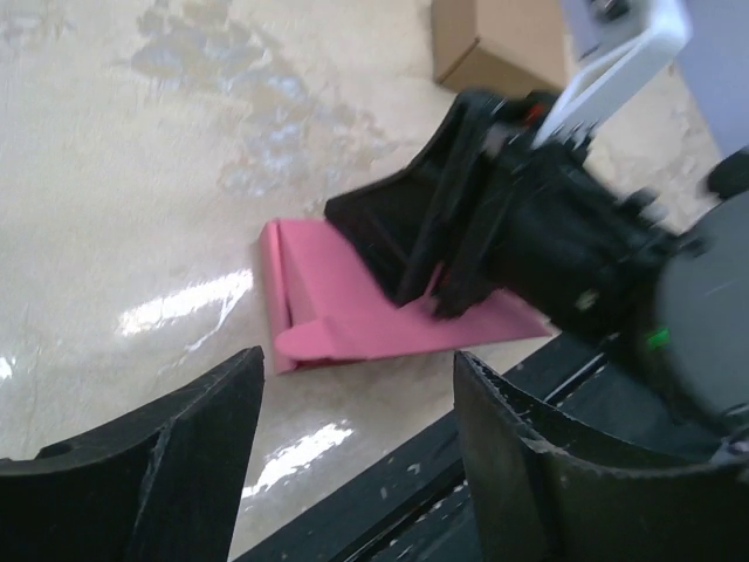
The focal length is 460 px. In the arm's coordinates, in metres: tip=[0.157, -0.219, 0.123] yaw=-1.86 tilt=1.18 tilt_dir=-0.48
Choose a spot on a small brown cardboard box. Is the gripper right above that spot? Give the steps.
Small brown cardboard box: at (500, 46)
Where the gripper would land: (273, 386)
Error right in the picture ≈ 0.135 m
Error up in the picture ≈ 0.244 m
Picture right, in the arm's axes = (cos(yaw), sin(yaw)) = (cos(-1.86), sin(-1.86)) = (-0.285, -0.958)
Picture up, in the arm's axes = (-sin(yaw), cos(yaw)) = (0.958, -0.285)
Move = error right · picture right + error up · picture up = 0.135 · (-0.285, -0.958) + 0.244 · (0.958, -0.285) = (0.195, -0.199) m
Goal = tip + move = (0.157, -0.219) + (0.195, -0.199) = (0.352, -0.418) m
Distance to move = √(0.195² + (-0.199)²) = 0.279 m
Lined up (within 0.02 m)? 0.279 ≥ 0.02, so no
